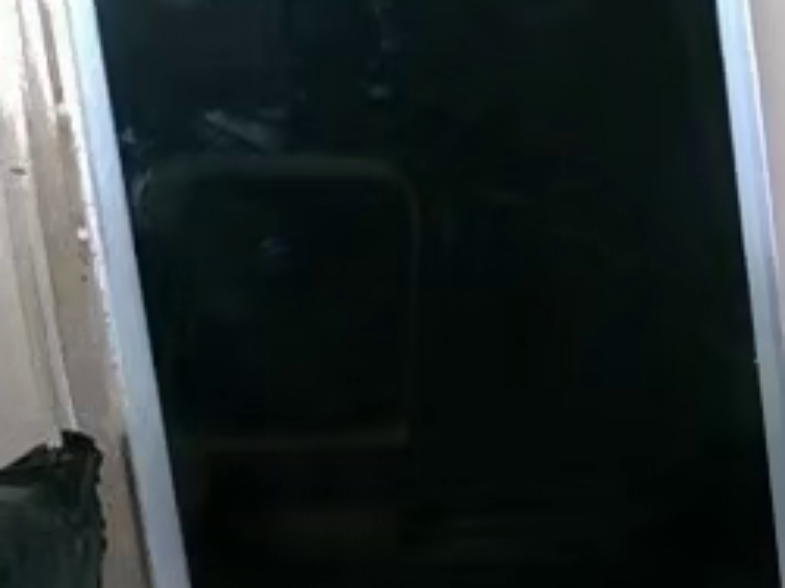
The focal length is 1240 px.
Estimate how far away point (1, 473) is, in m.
0.098
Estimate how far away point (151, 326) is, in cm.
9.6
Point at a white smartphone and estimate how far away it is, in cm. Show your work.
Position in the image: (445, 411)
Edge pixels: (122, 429), (784, 354)
Span in the image = √((784 − 122)² + (429 − 354)²) = 666 px
Actual span ≈ 5.5 cm
Depth = focal length × actual span / span in the image = 1240 × 5.5 / 666 = 10.2 cm
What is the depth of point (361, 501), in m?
0.099
